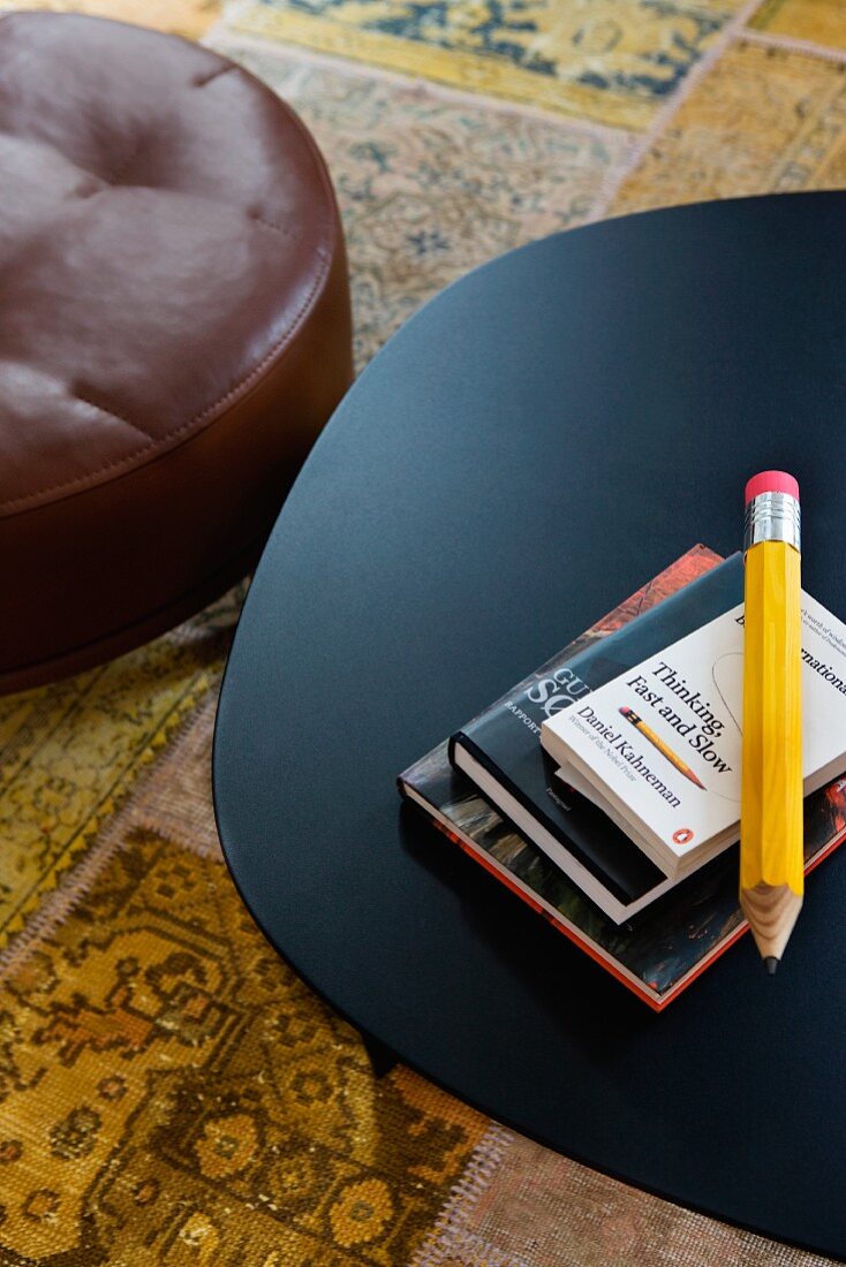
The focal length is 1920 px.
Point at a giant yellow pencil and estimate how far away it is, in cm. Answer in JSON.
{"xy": [771, 714], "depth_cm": 119.5}
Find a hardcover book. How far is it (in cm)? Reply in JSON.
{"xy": [558, 695], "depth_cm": 125.8}
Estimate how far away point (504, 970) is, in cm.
122.8
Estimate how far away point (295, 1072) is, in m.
1.646
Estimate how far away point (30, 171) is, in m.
1.811
